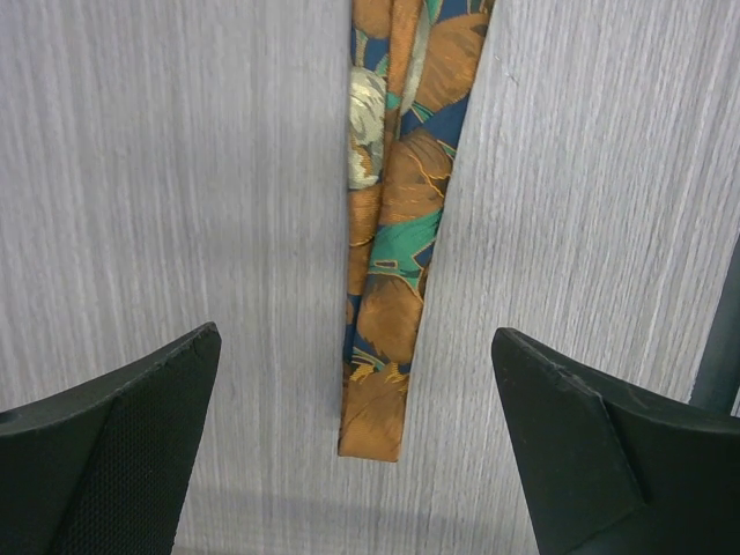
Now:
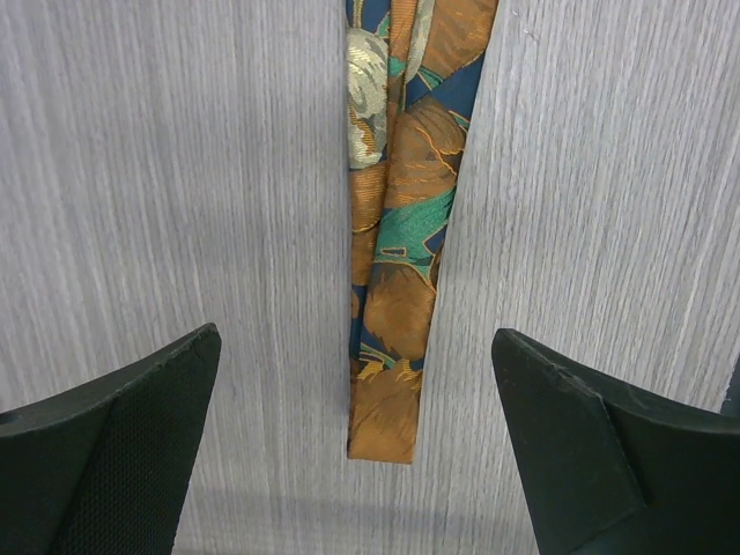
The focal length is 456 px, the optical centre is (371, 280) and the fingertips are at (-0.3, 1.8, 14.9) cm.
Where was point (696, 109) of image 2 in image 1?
[655, 146]
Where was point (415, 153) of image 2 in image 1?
[407, 176]
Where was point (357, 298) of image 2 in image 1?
[352, 306]
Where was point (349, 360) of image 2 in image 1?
[342, 364]
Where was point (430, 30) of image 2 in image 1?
[423, 71]
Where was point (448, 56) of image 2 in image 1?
[437, 93]
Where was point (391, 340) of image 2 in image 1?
[381, 345]
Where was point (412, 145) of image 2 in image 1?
[404, 169]
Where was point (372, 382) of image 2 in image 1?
[363, 383]
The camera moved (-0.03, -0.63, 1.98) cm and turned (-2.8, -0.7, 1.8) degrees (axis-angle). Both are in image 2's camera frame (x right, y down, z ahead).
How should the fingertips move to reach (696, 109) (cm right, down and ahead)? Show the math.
Same point in image 1: (655, 146)
Lens distortion: small
Corrected for the turn = (655, 146) rotated by (2.8, 0.7, -1.8) degrees = (663, 111)
Shift in x = 663 − 696 = -33 px
Pixels from centre = 663 − 371 = 292 px
Depth = (focal length × move right − pixels from centre × move ahead) ÷ shift = (456 × (-0.03) − 292 × 1.98) ÷ (-33) = (-13.68 − 578.16) ÷ (-33) = -591.84 ÷ (-33) = 17.9 cm
Right of the camera ≈ 13.0 cm
Down from the camera ≈ -6.8 cm
From the fingertips = (right, down, depth) − fingertips = (13.0, -6.8, 17.9) − (-0.3, 1.8, 14.9) = (13.3, -8.6, 3.0) cm
If I closed now, would that point be between the fingertips? no
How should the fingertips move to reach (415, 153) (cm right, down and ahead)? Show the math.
Same point in image 1: (407, 176)
Lens distortion: small
Corrected for the turn = (407, 176) rotated by (2.8, 0.7, -1.8) degrees = (409, 151)
Shift in x = 409 − 415 = -6 px, too small to triangulate
Estimated depth ≈ 17.9 cm
Right of the camera = (x − centre x) × depth ÷ focal length = (415 − 371) × 17.9 ÷ 456 = 1.7 cm
Down from the camera = (y − centre y) × depth ÷ focal length = (153 − 280) × 17.9 ÷ 456 = -5.0 cm
From the fingertips = (right, down, depth) − fingertips = (1.7, -5.0, 17.9) − (-0.3, 1.8, 14.9) = (2.0, -6.8, 3.0) cm
If I closed now, would that point be between the fingertips? no
